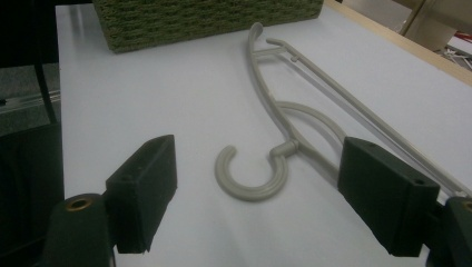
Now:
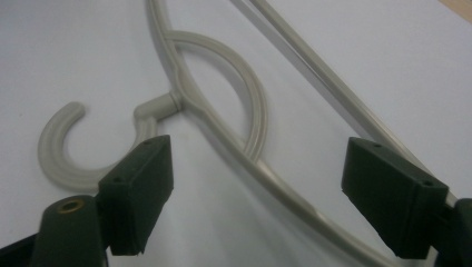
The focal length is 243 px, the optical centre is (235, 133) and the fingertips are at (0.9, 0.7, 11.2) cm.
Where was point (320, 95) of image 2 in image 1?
[386, 144]
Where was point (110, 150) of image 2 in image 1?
[258, 176]
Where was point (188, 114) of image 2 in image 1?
[301, 154]
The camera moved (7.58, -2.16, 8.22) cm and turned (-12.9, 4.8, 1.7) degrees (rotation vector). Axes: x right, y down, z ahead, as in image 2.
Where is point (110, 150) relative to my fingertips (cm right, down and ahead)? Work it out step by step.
Match in image 1: (258, 176)
Lens distortion: small
Without the rotation = (258, 176) rotated by (12.9, -4.8, -1.7) degrees = (238, 120)
Parallax in x = 238 − 110 = 128 px
Pixels from centre = 238 − 235 = 3 px
Depth = (focal length × move right − pixels from centre × move ahead) ÷ parallax = (243 × 7.58 − 3 × 8.22) ÷ 128 = (1841.94 − 24.66) ÷ 128 = 1817.28 ÷ 128 = 14.2 cm
Right of the camera = (x − centre x) × depth ÷ focal length = (110 − 235) × 14.2 ÷ 243 = -7.3 cm
Down from the camera = (y − centre y) × depth ÷ focal length = (150 − 133) × 14.2 ÷ 243 = 1.0 cm
From the fingertips = (right, down, depth) − fingertips = (-7.3, 1.0, 14.2) − (0.9, 0.7, 11.2) = (-8.2, 0.3, 3.0) cm
Would the fingertips close on that exact spot? no
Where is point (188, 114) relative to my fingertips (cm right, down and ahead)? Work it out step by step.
Match in image 1: (301, 154)
Lens distortion: small
Without the rotation = (301, 154) rotated by (12.9, -4.8, -1.7) degrees = (280, 97)
Parallax in x = 280 − 188 = 92 px
Pixels from centre = 280 − 235 = 45 px
Depth = (focal length × move right − pixels from centre × move ahead) ÷ parallax = (243 × 7.58 − 45 × 8.22) ÷ 92 = (1841.94 − 369.9) ÷ 92 = 1472.04 ÷ 92 = 16.0 cm
Right of the camera = (x − centre x) × depth ÷ focal length = (188 − 235) × 16.0 ÷ 243 = -3.1 cm
Down from the camera = (y − centre y) × depth ÷ focal length = (114 − 133) × 16.0 ÷ 243 = -1.3 cm
From the fingertips = (right, down, depth) − fingertips = (-3.1, -1.3, 16.0) − (0.9, 0.7, 11.2) = (-4.0, -2.0, 4.8) cm
Would the fingertips close on that exact spot? no
